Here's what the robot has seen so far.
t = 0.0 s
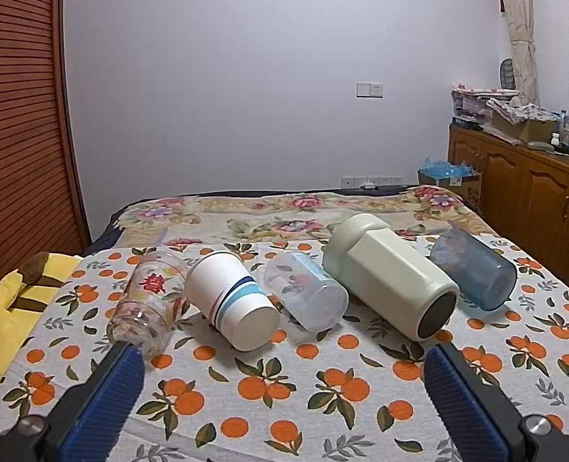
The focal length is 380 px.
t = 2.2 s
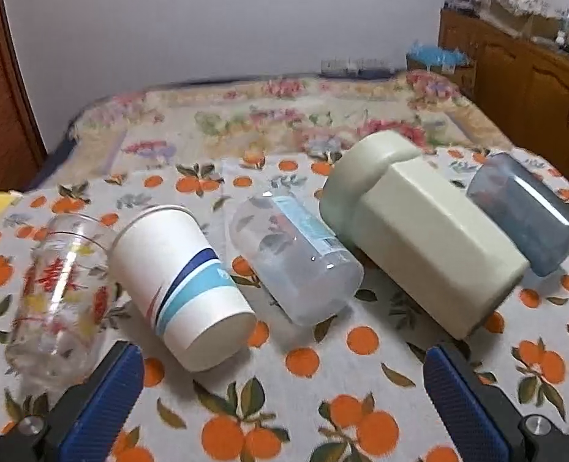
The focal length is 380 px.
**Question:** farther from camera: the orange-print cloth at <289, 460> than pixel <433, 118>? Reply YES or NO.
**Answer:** NO

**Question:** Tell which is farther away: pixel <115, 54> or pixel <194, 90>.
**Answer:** Pixel <115, 54>

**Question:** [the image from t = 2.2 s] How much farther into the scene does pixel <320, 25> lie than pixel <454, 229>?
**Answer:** 171.1 cm

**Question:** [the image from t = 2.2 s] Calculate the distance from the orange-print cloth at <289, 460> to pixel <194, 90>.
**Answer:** 129.9 cm

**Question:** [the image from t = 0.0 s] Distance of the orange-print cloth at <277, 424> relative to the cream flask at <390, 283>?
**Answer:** 16.4 cm

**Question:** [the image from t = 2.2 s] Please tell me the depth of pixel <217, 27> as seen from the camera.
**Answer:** 182.0 cm

